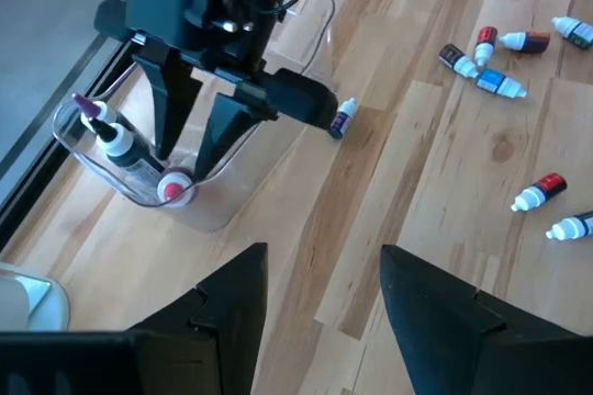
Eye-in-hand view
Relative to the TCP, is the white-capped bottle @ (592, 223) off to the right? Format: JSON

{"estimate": true}

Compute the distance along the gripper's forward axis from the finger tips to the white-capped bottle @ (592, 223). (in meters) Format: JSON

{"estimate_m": 0.173}

